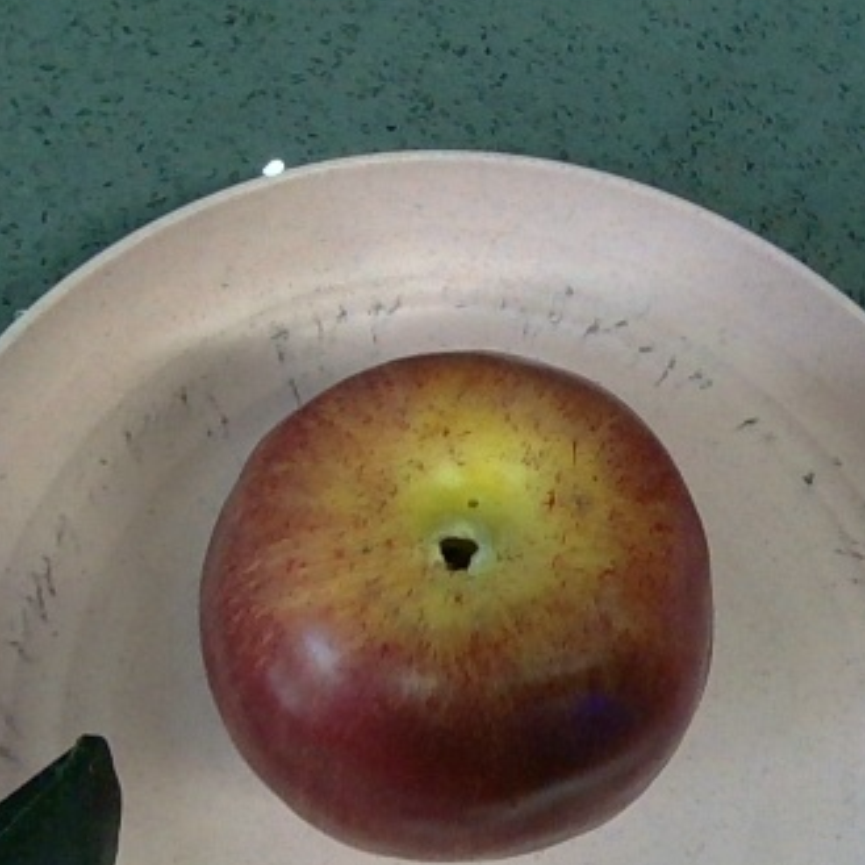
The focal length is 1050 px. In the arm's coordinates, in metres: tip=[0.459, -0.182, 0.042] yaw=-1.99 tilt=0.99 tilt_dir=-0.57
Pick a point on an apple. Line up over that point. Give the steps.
Apple: at (456, 603)
Where the gripper would land: (436, 852)
Error right in the picture ~ -0.002 m
Error up in the picture ~ 0.026 m
Picture right, in the arm's axes = (cos(yaw), sin(yaw)) = (cos(-1.99), sin(-1.99)) = (-0.407, -0.913)
Picture up, in the arm's axes = (-sin(yaw), cos(yaw)) = (0.913, -0.407)
Move = error right * picture right + error up * picture up = -0.002 * (-0.407, -0.913) + 0.026 * (0.913, -0.407) = (0.025, -0.009) m
Goal = tip + move = (0.459, -0.182) + (0.025, -0.009) = (0.484, -0.191) m
Distance to move = sqrt(0.025**2 + (-0.009)**2) = 0.027 m
Lined up to begin with (within 0.02 m)? 0.027 >= 0.02, so no
